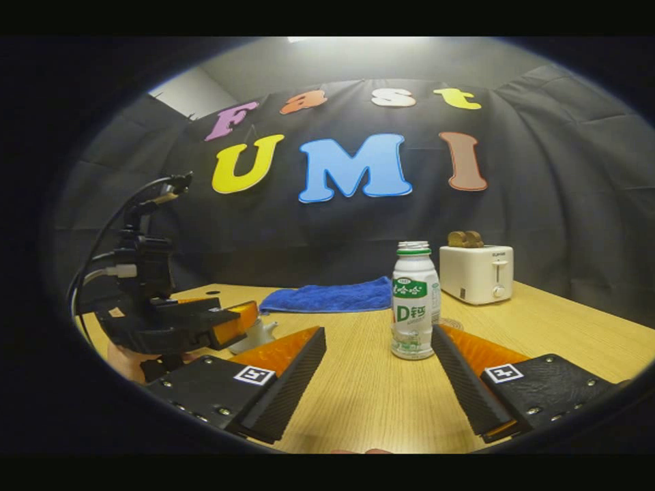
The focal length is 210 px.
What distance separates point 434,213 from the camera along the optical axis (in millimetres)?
572

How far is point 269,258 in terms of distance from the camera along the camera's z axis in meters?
0.70

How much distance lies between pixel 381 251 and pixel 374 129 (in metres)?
0.49

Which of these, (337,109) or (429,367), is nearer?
(429,367)

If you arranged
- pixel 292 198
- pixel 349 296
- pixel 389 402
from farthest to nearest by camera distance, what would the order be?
pixel 292 198 → pixel 349 296 → pixel 389 402

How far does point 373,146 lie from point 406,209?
0.27 meters

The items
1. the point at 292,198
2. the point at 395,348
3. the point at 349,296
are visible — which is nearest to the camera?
the point at 395,348

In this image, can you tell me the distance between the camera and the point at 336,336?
0.31m

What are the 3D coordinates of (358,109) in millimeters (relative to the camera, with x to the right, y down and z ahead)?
(80, -594, 599)

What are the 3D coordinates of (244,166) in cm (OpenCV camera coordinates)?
(-35.1, -36.3, 71.9)

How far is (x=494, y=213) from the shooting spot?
52.0 centimetres

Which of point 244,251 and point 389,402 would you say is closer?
point 389,402

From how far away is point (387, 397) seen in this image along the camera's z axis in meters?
0.14

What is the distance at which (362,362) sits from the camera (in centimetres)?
22.1

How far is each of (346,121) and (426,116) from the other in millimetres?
299

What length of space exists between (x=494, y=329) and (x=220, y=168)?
992mm

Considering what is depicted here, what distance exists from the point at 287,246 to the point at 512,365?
0.68m

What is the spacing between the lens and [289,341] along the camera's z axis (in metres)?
0.12

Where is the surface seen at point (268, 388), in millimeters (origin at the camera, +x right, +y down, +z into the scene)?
(-29, 66, 62)

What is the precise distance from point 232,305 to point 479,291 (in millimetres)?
626

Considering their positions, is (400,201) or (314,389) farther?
(400,201)

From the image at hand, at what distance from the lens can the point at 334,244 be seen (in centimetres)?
64.6

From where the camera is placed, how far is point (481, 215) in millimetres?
534
